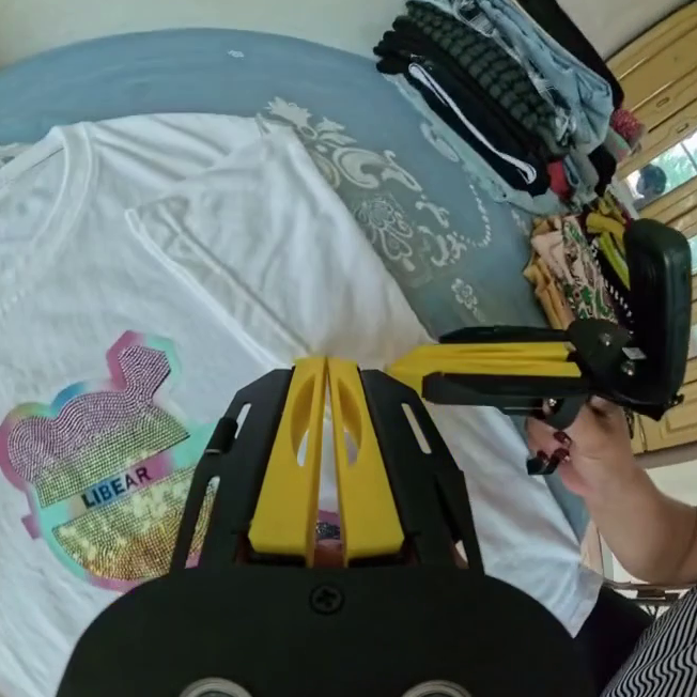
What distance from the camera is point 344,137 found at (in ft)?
1.06

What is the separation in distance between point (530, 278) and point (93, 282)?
20.90 inches

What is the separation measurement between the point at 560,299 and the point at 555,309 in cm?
1.8

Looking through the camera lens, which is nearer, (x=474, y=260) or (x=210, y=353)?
(x=210, y=353)

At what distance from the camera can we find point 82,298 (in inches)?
5.27

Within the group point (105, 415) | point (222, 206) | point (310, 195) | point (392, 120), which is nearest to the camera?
point (105, 415)

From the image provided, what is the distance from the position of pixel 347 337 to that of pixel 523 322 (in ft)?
0.95

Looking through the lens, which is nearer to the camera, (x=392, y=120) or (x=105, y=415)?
(x=105, y=415)

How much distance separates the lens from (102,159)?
159 mm

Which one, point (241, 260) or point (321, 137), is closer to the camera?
point (241, 260)

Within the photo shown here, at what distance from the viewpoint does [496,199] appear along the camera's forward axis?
1.582 ft

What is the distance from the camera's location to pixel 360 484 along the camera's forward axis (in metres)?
0.07

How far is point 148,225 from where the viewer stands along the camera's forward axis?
167 mm

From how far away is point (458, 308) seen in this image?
0.31m

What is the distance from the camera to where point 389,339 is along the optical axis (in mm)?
232

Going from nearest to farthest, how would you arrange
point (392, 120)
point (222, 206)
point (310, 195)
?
1. point (222, 206)
2. point (310, 195)
3. point (392, 120)

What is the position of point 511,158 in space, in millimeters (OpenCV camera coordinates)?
(299, -345, 444)

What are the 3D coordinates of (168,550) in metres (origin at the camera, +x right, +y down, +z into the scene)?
(-0.093, 0.104, 0.116)

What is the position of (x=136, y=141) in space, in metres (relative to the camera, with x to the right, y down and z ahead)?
(-0.171, -0.178, 0.178)

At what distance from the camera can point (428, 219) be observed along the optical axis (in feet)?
1.13

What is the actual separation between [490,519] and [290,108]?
48.2 cm

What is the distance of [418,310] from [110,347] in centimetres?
24.8
